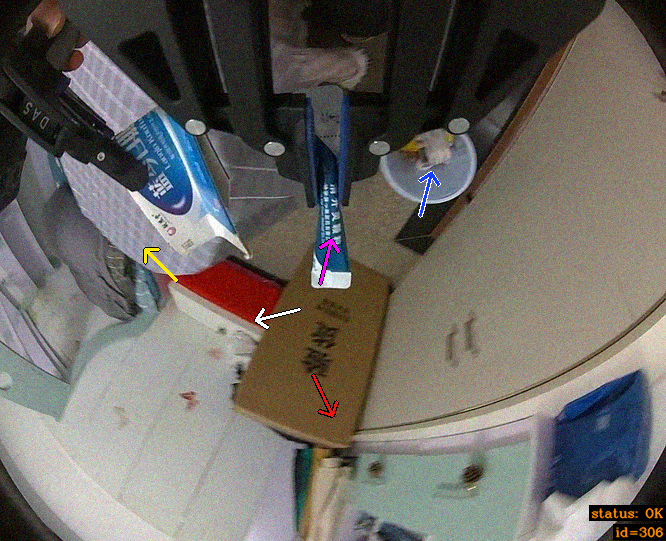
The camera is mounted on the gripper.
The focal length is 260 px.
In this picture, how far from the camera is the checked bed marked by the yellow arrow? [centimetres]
40.4

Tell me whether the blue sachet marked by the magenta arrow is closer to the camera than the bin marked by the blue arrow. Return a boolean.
true

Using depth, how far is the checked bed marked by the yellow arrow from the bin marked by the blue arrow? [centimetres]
79.5

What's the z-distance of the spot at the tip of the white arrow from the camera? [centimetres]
128.5

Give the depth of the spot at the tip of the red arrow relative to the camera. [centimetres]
77.8

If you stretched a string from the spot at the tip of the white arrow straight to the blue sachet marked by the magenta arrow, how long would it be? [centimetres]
126.0

